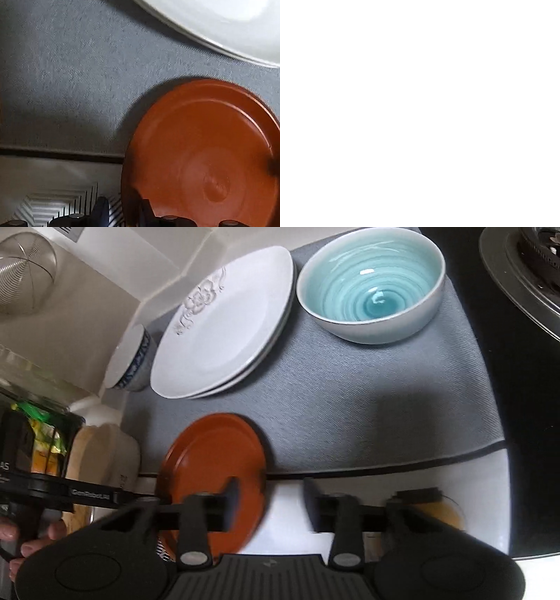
please estimate depth for the orange plate @ x=211, y=166
Answer in a sentence.
The range from the camera to the orange plate @ x=211, y=166 is 17.0 cm.
Where along the depth axis is the spot at pixel x=133, y=183, counting from the camera? Answer in a sentence.
The range from the camera to the spot at pixel x=133, y=183 is 15.0 cm.
Tell me the distance from the camera to the spot at pixel x=187, y=59. Answer in a sentence.
Along the camera's viewing axis, the spot at pixel x=187, y=59 is 18.2 cm out.
what's the real distance the orange plate @ x=211, y=166 to the spot at pixel x=97, y=132
Answer in a sentence.
The spot at pixel x=97, y=132 lies at a distance from the orange plate @ x=211, y=166 of about 7.5 cm.
Where along the depth axis is the spot at pixel x=97, y=132, counting from the camera? Answer in a sentence.
The image puts the spot at pixel x=97, y=132 at a depth of 15.4 cm.
How far is the spot at pixel x=7, y=70 from me, looking through this camera? Answer in a sentence.
From where the picture was taken, the spot at pixel x=7, y=70 is about 14.4 cm away.
Has the spot at pixel x=46, y=13 got more than 10 cm of space between it and the camera? Yes or no?
Yes
